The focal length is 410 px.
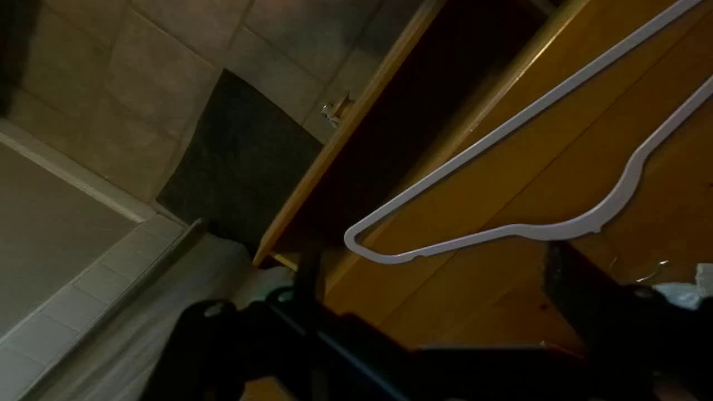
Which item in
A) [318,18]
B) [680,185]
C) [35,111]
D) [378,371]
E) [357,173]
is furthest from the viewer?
[35,111]

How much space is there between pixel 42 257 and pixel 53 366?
449mm

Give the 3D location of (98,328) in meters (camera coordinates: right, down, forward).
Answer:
(-0.837, 0.404, 1.315)

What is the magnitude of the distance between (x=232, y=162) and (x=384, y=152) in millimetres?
1012

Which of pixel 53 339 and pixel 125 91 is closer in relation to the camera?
pixel 53 339

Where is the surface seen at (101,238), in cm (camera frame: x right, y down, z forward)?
(-101.0, 14.1, 160.2)

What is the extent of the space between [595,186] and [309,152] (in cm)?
111.7

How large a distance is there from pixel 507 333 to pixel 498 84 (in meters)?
0.300

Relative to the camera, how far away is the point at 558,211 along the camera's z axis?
41.8cm

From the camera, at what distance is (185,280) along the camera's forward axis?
1.523 metres

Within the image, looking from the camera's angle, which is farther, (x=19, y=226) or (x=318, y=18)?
(x=19, y=226)

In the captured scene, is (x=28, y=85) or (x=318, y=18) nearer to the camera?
(x=318, y=18)

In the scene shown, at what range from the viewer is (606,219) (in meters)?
0.411

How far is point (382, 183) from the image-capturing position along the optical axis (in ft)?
2.307

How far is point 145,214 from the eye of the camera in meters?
1.750

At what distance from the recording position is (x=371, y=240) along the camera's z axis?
0.463 m

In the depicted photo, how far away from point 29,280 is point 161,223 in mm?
496

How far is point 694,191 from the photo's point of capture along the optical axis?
1.290ft

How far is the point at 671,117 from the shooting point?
361 millimetres

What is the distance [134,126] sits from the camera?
1566 millimetres

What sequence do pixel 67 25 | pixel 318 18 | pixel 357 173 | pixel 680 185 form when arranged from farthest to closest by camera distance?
pixel 67 25 > pixel 318 18 > pixel 357 173 > pixel 680 185

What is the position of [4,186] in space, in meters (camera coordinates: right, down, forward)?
(-1.371, -0.062, 1.582)

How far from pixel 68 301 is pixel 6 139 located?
0.823m
